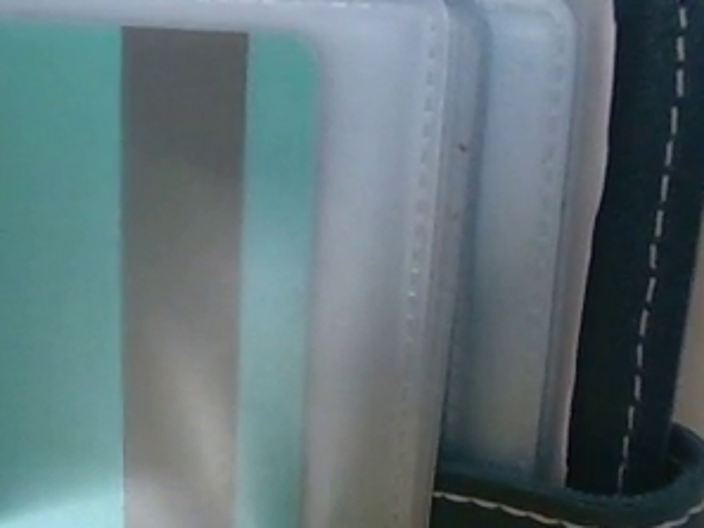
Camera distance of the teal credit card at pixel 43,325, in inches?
Roughly 3.7in.
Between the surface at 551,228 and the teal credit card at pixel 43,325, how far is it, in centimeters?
Roughly 5.1cm.
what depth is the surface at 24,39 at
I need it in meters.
The camera is 0.088m from the surface at 24,39.
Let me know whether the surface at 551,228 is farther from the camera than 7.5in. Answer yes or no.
No
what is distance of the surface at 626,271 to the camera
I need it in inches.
It's about 3.3in away.
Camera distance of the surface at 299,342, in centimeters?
8.5cm or so.
